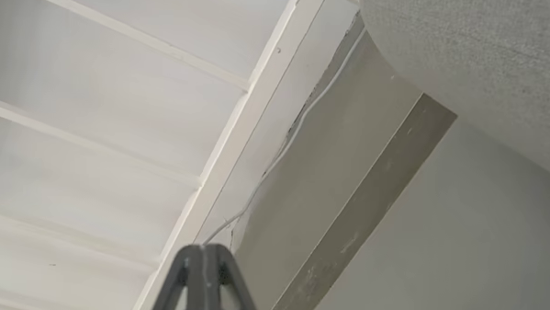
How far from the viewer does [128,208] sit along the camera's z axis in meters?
1.03

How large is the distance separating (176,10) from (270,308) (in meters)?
0.61

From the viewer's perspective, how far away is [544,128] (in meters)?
0.26

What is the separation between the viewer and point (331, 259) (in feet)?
2.50

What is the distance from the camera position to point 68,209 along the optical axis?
3.232 feet

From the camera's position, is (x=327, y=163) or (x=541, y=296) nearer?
(x=541, y=296)

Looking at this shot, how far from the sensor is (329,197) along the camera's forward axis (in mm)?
774

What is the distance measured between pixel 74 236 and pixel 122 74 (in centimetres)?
35.9

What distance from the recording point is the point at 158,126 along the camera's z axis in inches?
39.26

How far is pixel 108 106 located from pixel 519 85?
0.85 meters

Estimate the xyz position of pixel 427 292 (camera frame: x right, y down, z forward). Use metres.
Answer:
(0.201, 0.185, 0.622)

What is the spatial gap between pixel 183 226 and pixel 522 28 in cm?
67.7

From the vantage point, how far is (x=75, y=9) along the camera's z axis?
64.6 centimetres

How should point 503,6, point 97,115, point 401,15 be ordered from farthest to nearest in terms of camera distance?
point 97,115 > point 401,15 > point 503,6

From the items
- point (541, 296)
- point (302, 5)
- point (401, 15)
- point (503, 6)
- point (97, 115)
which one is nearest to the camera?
point (503, 6)

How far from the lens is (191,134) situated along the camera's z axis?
3.368ft

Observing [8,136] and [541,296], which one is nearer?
[541,296]

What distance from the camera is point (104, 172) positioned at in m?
0.98

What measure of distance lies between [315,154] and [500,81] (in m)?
0.60

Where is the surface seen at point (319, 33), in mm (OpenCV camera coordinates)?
(86, -239, 977)

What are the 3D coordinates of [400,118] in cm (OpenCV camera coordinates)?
(17.6, -4.9, 69.9)

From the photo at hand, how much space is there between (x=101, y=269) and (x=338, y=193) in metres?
0.56
